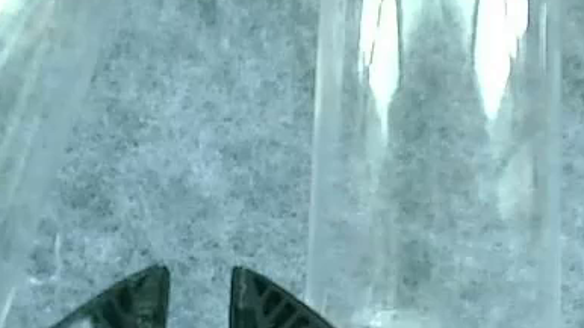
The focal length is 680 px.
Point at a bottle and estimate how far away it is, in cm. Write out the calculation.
Location: (434, 204)
Endpoints: (316, 84), (557, 92)
Size in pixels = sqrt((557 - 316)**2 + (92 - 84)**2) = 241 px
Physical size ~ 5.3 cm
Depth = focal length * physical size / size in pixels = 680 * 5.3 / 241 = 15.0 cm
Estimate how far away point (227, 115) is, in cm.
13.7
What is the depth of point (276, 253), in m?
0.14
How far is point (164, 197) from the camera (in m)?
0.13
